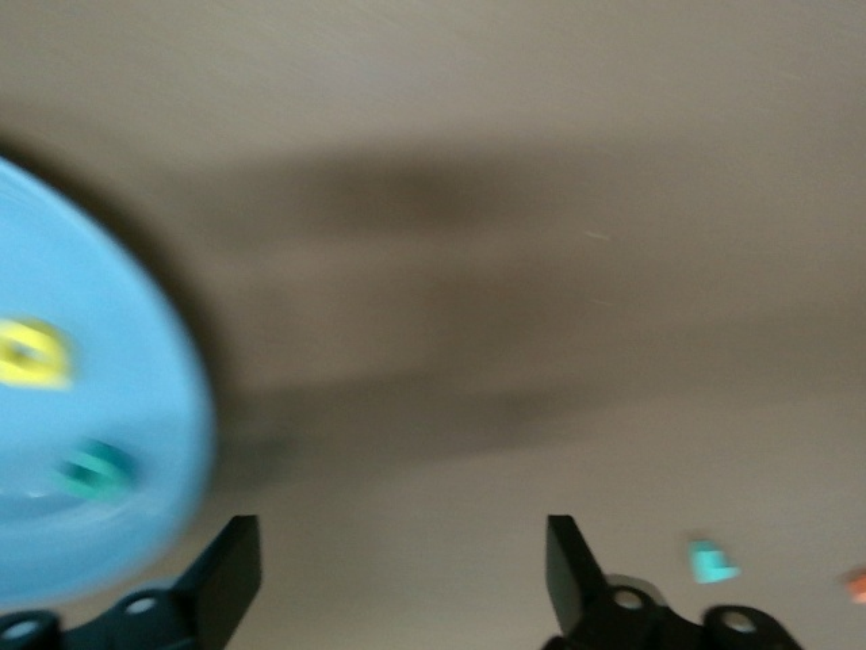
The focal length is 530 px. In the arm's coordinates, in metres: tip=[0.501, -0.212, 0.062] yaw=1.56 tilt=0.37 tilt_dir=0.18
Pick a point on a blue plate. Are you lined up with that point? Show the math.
Blue plate: pixel (106, 406)
Spot straight below the gripper: (400, 403)
Error right in the picture ≈ -0.117 m
Error up in the picture ≈ 0.012 m
Picture right, in the arm's axes = (cos(yaw), sin(yaw)) = (cos(1.56), sin(1.56)) = (0.011, 1.000)
Picture up, in the arm's axes = (-sin(yaw), cos(yaw)) = (-1.000, 0.011)
Move = error right · picture right + error up · picture up = -0.117 · (0.011, 1.000) + 0.012 · (-1.000, 0.011) = (-0.013, -0.117) m
Target = tip + move = (0.501, -0.212) + (-0.013, -0.117) = (0.488, -0.329) m
Length of the move = √((-0.013)² + (-0.117)²) = 0.118 m
Lined up (within 0.02 m)? 0.118 ≥ 0.02, so no
